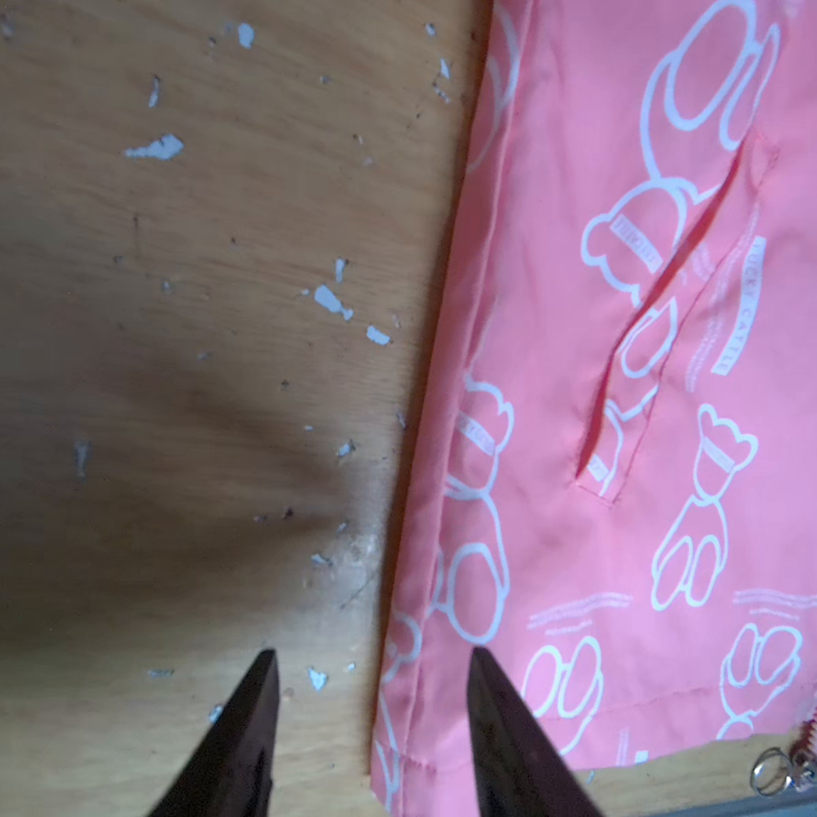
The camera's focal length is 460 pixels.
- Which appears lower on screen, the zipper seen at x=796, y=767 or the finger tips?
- The zipper seen at x=796, y=767.
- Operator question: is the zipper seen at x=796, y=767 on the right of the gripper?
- yes
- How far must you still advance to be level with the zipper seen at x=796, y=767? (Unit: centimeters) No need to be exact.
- 5 cm forward.
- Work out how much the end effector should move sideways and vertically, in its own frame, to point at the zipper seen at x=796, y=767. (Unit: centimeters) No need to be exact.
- 20 cm right and 14 cm down.
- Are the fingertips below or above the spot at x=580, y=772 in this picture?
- Above.
